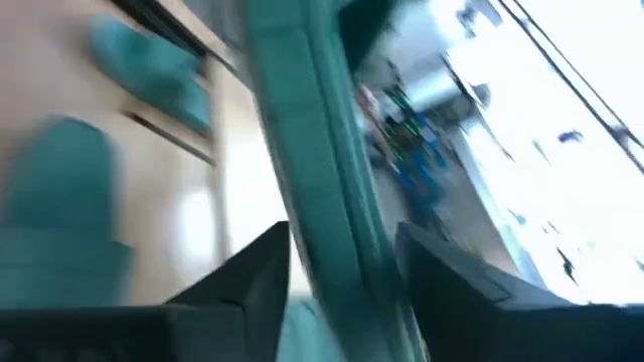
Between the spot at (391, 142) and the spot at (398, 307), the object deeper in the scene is the spot at (391, 142).
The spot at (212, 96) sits 0.35m from the camera.
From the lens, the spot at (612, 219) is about 3.16m away.
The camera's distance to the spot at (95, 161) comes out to 0.32m.
